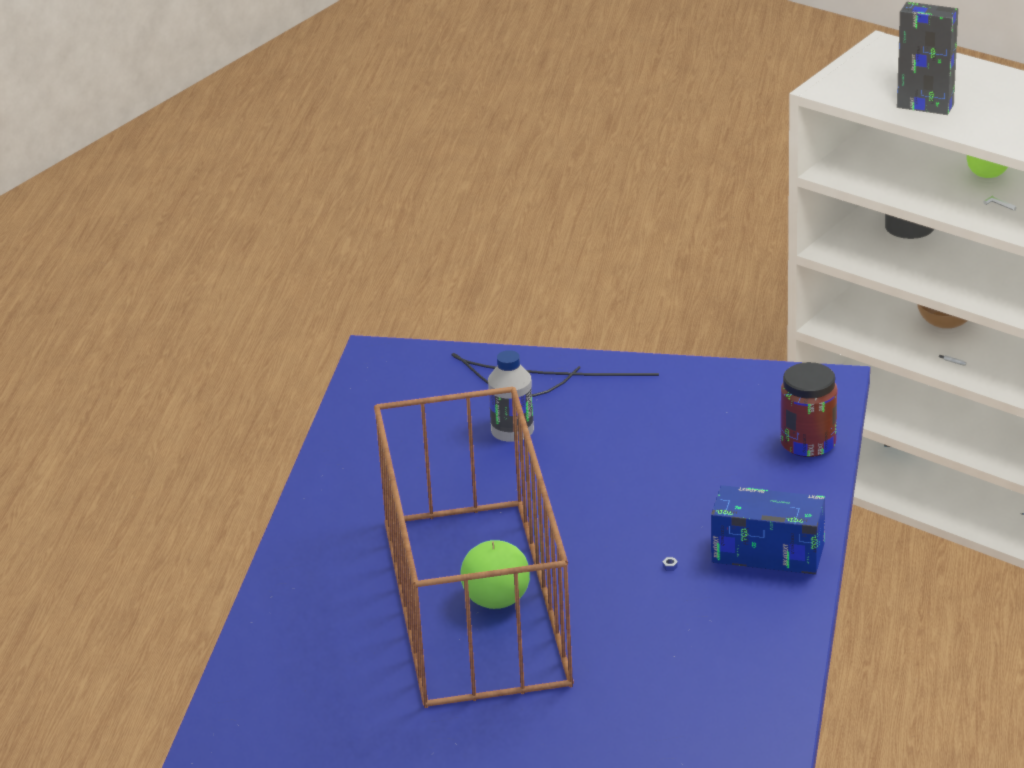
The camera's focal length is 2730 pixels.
The depth of pixel 613,260 exceeds that of the box at pixel 768,529 by 2.5 meters.
From where the picture was taken, pixel 347,524 is about 3.5 meters away.
Along the camera's viewing axis, the jar at pixel 808,409 is 3.5 meters out.
By my estimate, the bottle at pixel 503,402 is 3.6 meters from the camera.
Measured from the camera, pixel 398,533 is 3.3 meters away.
The distance of the jar at pixel 808,409 from pixel 347,524 is about 0.6 meters.
